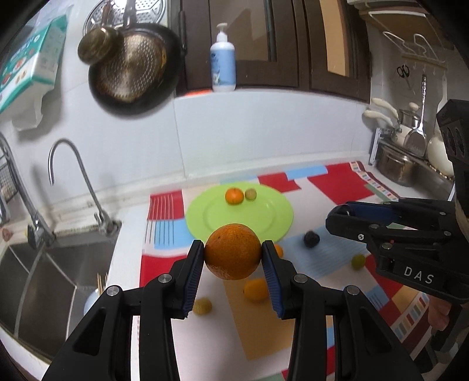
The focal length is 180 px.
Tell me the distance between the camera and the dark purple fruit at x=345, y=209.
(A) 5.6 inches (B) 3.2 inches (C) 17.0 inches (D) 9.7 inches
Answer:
(A)
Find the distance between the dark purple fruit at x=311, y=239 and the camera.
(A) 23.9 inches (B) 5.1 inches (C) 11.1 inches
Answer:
(C)
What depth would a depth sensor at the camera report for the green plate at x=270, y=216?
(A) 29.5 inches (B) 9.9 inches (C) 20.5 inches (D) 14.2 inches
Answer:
(D)
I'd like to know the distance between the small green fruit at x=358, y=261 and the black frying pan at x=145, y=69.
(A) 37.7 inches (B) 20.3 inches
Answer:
(B)
